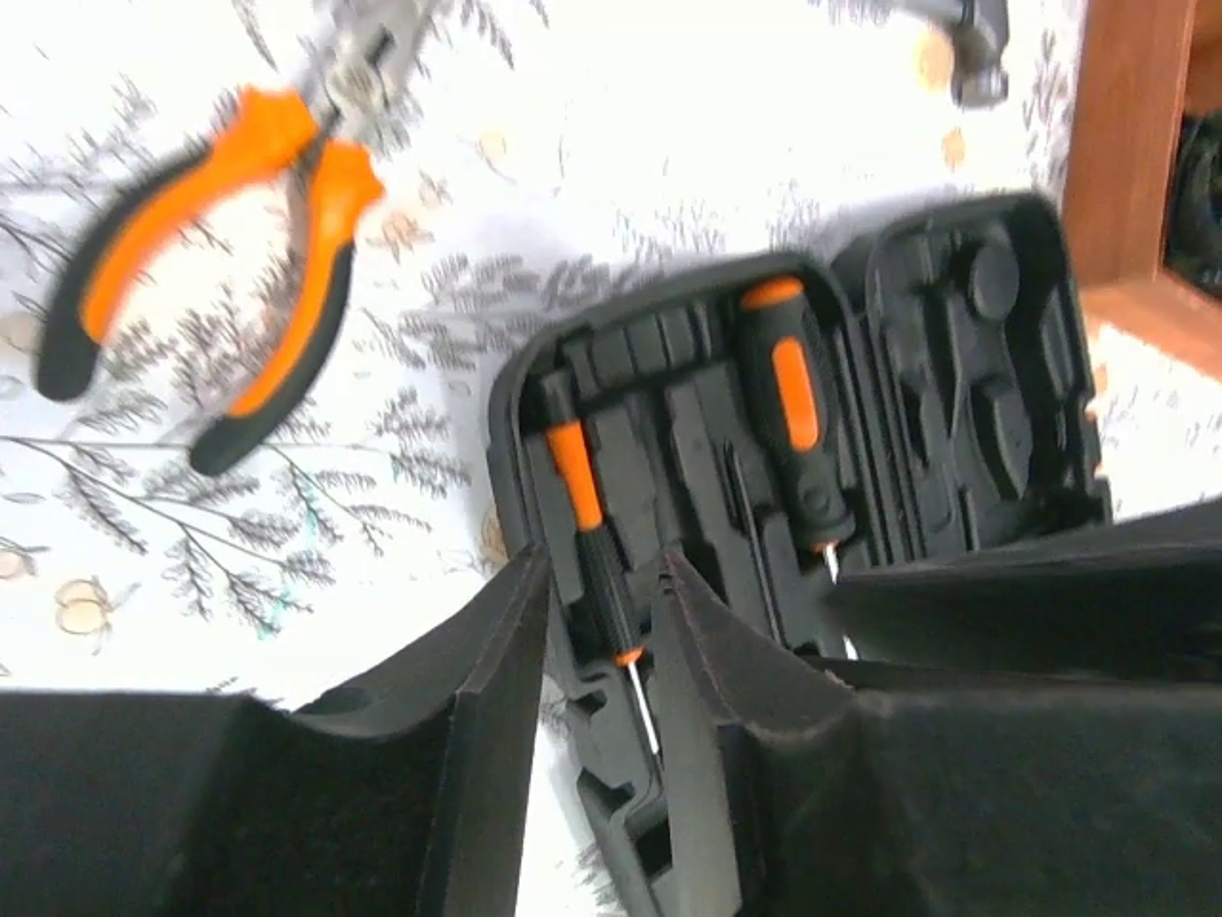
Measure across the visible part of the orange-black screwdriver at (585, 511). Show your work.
Actual size ≈ 12.1 cm
Edges: (548, 374), (651, 752)
Apparent size = √((651 - 548)² + (752 - 374)²) = 392 px
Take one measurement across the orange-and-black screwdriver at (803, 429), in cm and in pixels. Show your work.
Actual size ≈ 2.7 cm
Edges: (761, 440), (835, 421)
Apparent size = √((835 - 761)² + (440 - 421)²) = 76 px
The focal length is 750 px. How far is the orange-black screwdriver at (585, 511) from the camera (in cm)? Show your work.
Distance = focal length × actual size / apparent size = 750 × 12.1 / 392 = 23.2 cm
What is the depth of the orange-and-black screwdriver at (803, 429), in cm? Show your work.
Distance = focal length × actual size / apparent size = 750 × 2.7 / 76 = 26.6 cm
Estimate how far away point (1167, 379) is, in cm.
46.3
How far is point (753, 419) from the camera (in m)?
0.266
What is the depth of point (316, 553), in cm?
20.9
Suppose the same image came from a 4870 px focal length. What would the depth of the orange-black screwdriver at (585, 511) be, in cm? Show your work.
Distance = focal length × actual size / apparent size = 4870 × 12.1 / 392 = 150.3 cm
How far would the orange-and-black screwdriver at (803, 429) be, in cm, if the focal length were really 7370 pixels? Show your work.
Distance = focal length × actual size / apparent size = 7370 × 2.7 / 76 = 261.8 cm
